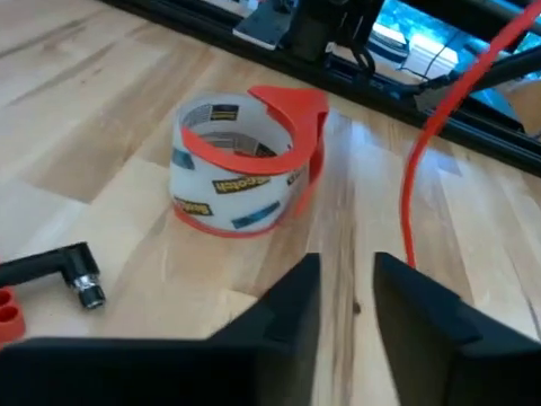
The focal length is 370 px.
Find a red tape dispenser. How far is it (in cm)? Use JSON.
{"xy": [247, 161], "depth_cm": 19.5}
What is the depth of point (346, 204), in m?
0.291
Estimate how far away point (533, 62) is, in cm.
38.9
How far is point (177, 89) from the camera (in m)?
0.325
